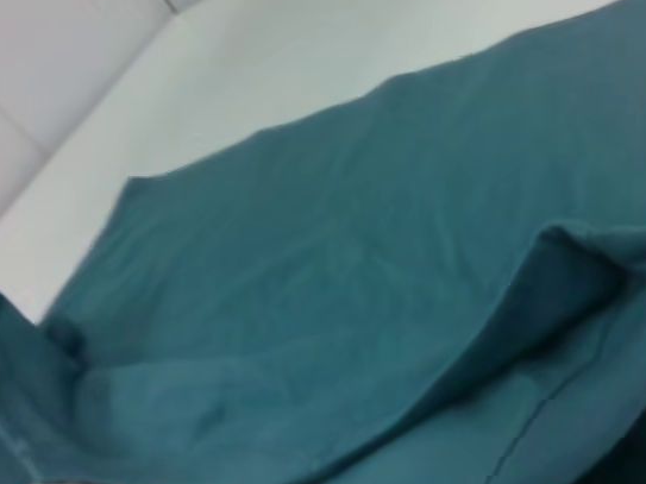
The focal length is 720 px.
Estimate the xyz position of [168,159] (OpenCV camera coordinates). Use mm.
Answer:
(-164, -87, 762)

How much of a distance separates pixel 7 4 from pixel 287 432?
0.94 m

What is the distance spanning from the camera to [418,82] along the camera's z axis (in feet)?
1.81

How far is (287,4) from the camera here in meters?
0.93

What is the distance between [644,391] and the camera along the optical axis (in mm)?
271

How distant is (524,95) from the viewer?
1.499ft

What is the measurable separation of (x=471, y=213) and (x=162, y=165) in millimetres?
439

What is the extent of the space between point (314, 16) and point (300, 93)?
18.7 cm

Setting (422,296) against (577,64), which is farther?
(577,64)

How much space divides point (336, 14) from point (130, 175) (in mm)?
287

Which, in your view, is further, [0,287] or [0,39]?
[0,39]

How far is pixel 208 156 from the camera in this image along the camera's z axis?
0.69 m

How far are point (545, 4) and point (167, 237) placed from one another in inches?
13.63

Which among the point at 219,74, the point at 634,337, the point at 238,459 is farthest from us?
the point at 219,74

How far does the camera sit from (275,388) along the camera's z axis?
15.12 inches

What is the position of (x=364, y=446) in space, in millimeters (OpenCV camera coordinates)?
(18, 91, 325)

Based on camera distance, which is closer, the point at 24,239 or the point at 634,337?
the point at 634,337

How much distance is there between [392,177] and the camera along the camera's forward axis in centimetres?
47.5

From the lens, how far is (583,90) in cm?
42.6

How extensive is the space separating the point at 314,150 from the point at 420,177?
0.13 metres

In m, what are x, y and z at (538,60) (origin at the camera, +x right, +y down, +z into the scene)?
(0.141, -0.120, 0.479)

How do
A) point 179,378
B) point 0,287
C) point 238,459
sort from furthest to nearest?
point 0,287 > point 179,378 > point 238,459

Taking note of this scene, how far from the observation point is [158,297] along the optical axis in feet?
1.75
